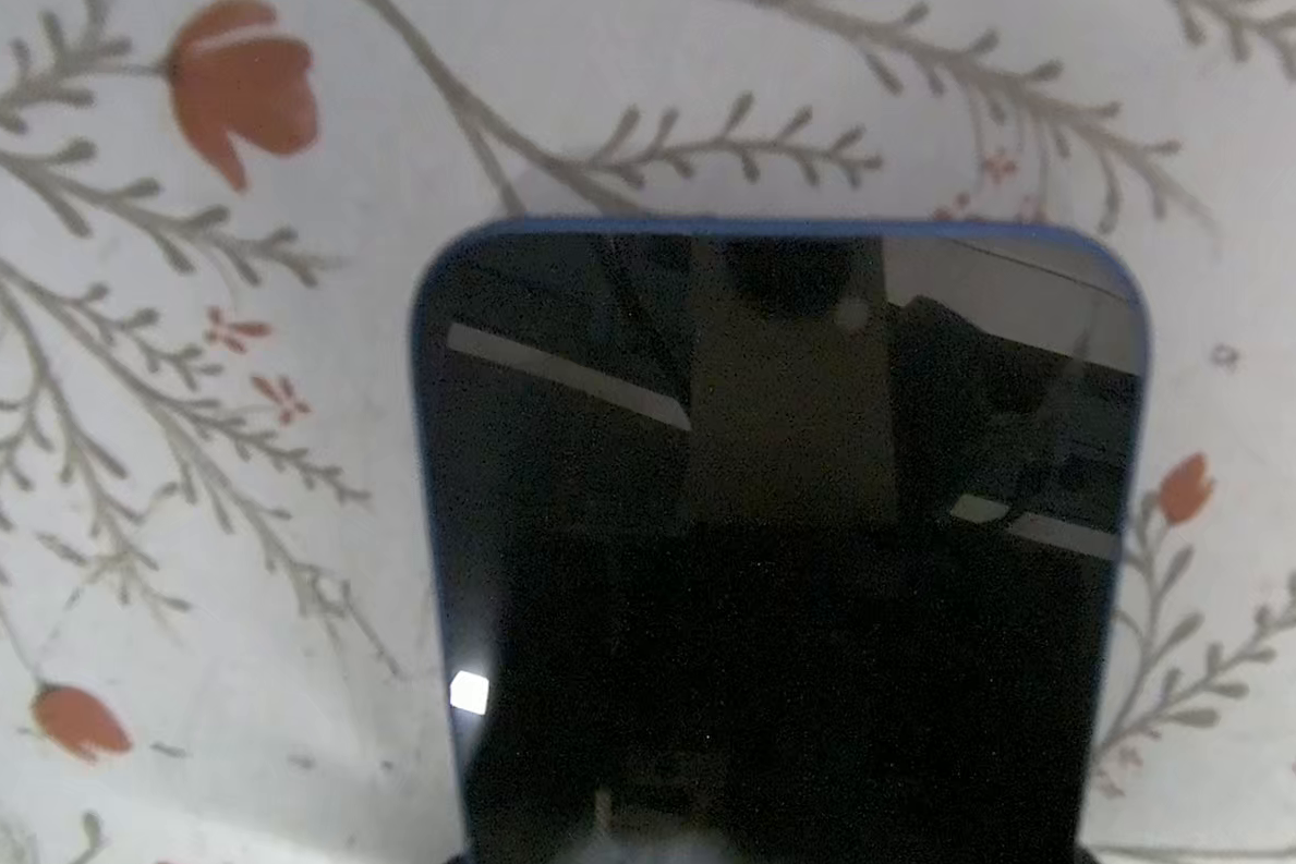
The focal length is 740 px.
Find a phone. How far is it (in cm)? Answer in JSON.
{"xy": [654, 434], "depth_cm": 7.2}
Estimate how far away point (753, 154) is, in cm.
7.4
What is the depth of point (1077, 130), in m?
0.073
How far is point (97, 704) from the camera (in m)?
0.089
